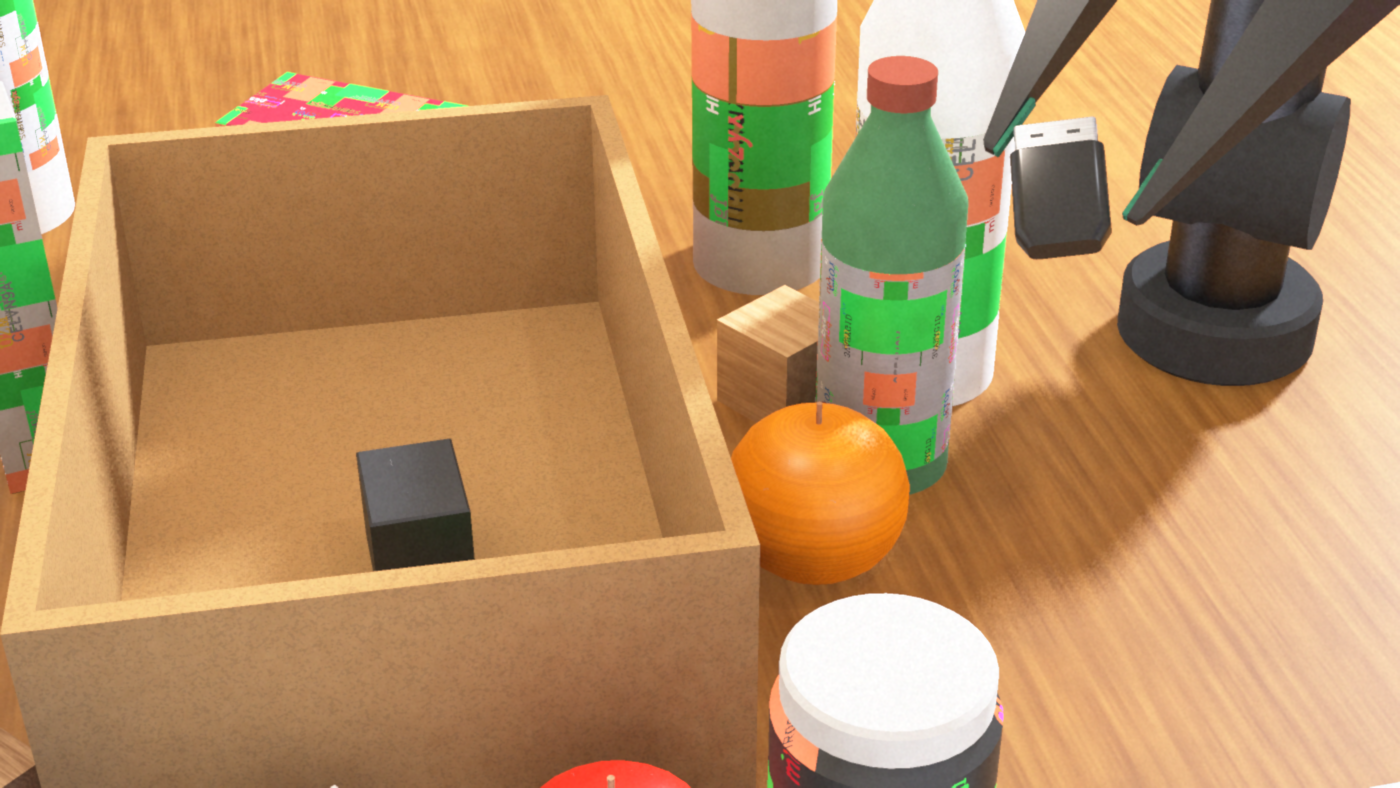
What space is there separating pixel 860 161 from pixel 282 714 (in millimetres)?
338

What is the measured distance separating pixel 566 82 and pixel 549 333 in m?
0.321

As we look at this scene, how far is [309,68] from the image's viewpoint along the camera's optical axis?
131.7 centimetres

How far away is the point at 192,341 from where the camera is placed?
1023mm

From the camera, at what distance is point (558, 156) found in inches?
39.47

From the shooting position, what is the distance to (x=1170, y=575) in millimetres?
863

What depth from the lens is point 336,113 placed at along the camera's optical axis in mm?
1095

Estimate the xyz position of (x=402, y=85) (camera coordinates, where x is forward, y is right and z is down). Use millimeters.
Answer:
(1294, -198, -206)

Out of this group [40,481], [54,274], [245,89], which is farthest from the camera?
[245,89]

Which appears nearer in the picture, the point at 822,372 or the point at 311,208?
the point at 822,372

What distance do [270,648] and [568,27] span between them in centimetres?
78.2

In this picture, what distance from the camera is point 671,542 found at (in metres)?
0.690

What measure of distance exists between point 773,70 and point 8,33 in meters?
0.423

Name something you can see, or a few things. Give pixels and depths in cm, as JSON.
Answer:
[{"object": "jar", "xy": [885, 699], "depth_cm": 58.1}, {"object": "block", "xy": [414, 506], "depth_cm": 82.3}]

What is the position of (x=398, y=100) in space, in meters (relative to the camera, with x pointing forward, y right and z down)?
(1.108, -0.172, -0.168)

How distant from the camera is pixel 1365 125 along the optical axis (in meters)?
1.237

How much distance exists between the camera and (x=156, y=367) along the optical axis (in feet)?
3.288

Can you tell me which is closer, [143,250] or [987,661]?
[987,661]
